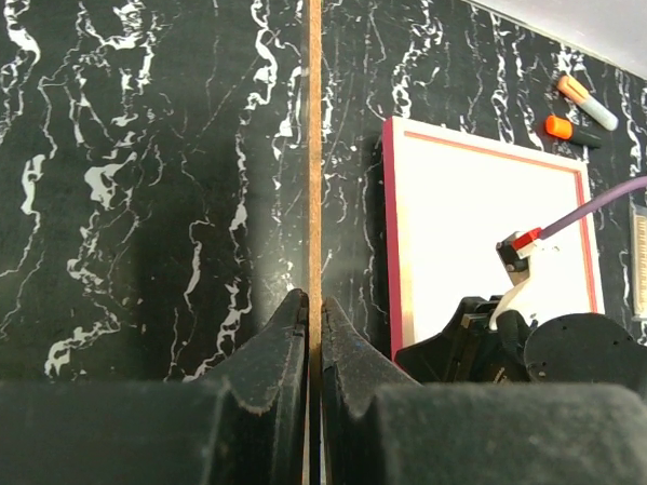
What's the 3D distance the spot at (x=632, y=386) to the spot at (x=447, y=313)?
0.292 m.
Can you tell how far the spot at (x=638, y=388) is from the camera?
0.226 m.
what is distance between the spot at (x=171, y=270) and the spot at (x=638, y=388)
0.352 m.
How far is the spot at (x=294, y=184) from where the picture was taken?
0.483 m.
Is the spot at (x=171, y=270) located more distant from the camera compared to the spot at (x=447, y=313)?
No.
Camera distance of the spot at (x=632, y=386)?
0.228 m.
